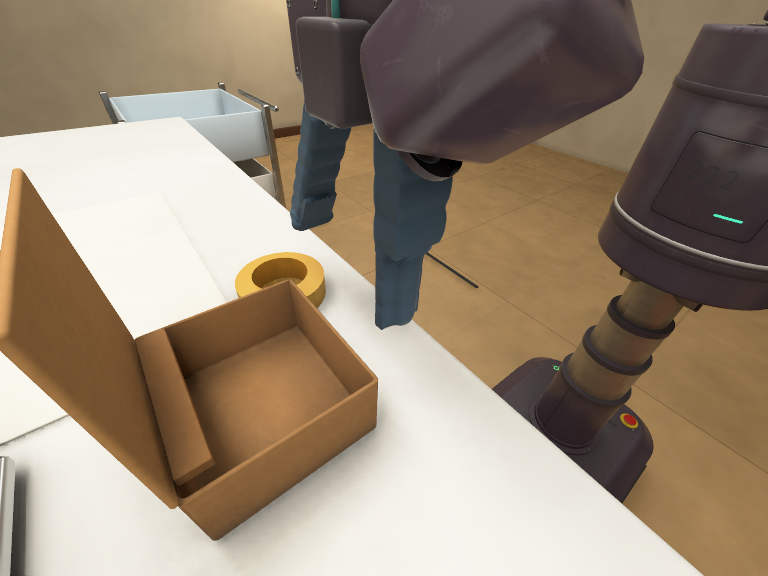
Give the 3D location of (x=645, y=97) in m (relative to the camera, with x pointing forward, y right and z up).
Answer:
(2.916, 2.265, 1.650)

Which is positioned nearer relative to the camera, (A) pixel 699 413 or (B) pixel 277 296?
(B) pixel 277 296

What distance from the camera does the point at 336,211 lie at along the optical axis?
2.426 metres

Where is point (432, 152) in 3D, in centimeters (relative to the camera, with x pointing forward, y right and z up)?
(11.9, 1.7, 4.8)

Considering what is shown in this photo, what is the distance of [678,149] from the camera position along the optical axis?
0.482 metres

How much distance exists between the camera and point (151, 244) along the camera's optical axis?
0.426 m

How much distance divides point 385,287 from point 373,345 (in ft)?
0.349

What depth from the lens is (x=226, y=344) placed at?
0.285 metres

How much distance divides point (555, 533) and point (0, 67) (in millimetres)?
3874

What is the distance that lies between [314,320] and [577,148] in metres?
4.098

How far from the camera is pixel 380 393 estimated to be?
276 mm

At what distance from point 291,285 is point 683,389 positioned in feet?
5.652

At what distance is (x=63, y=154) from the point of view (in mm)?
660

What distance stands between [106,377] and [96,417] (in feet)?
0.115

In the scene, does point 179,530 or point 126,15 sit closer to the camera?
point 179,530

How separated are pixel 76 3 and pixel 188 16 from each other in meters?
0.725

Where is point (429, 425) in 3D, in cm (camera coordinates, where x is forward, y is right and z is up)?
(25.6, 3.5, -10.5)

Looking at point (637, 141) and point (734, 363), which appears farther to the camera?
point (637, 141)

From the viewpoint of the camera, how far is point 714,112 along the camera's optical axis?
17.14 inches

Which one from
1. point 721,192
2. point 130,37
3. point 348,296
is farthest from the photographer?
point 130,37

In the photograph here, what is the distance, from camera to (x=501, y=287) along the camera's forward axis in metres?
1.821

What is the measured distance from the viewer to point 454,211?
2.488m

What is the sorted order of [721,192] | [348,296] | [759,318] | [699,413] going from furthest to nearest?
[759,318] → [699,413] → [721,192] → [348,296]
